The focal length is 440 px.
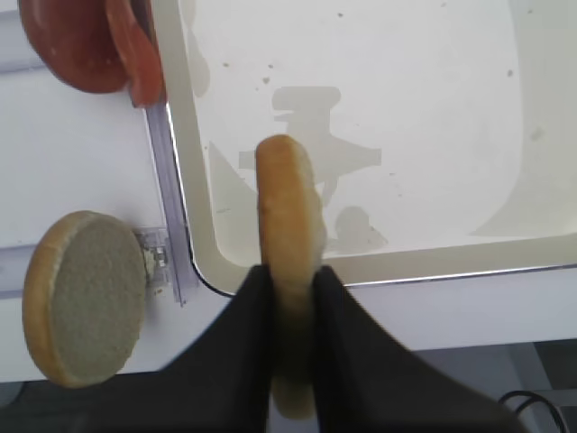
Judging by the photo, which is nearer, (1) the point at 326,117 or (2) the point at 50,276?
(2) the point at 50,276

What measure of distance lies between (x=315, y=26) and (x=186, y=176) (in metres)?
0.114

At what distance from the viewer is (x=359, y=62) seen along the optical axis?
254mm

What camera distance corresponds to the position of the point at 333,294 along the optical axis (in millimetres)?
97

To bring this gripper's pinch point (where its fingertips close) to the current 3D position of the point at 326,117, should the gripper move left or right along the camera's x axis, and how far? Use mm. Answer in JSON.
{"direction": "right", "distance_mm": 21}

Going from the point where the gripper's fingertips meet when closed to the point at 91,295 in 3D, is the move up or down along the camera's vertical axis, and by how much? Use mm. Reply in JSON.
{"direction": "down", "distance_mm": 23}

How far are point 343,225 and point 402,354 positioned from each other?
0.202 metres

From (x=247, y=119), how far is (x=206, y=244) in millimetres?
81

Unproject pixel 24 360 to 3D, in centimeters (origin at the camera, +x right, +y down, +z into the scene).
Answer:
(-18.3, 11.4, 30.8)

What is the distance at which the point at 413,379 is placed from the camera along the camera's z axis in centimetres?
6.5

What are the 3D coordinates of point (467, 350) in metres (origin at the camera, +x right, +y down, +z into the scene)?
(0.122, 0.106, 0.304)

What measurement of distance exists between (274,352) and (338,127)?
0.176 meters

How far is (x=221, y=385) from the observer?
0.064 metres

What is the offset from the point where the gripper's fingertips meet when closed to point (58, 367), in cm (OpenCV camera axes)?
(-10.5, 4.9, 7.9)

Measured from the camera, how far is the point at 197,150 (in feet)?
0.880

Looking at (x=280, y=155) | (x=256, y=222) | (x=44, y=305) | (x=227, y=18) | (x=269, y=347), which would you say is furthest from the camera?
(x=256, y=222)

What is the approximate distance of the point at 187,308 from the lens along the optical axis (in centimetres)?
29.4

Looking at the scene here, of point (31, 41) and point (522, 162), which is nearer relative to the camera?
point (31, 41)

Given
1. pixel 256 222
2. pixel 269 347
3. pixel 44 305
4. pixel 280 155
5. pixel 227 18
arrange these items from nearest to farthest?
pixel 269 347
pixel 280 155
pixel 44 305
pixel 227 18
pixel 256 222

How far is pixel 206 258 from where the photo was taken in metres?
0.273

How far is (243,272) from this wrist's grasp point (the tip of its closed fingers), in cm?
16.3

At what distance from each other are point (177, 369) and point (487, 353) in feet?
0.977

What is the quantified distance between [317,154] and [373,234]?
61 millimetres

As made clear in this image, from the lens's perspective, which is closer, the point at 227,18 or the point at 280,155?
the point at 280,155

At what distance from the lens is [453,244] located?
27.6 centimetres

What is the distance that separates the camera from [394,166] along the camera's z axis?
26.6 centimetres

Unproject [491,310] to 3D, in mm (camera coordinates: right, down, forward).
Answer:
(129, 74, 284)
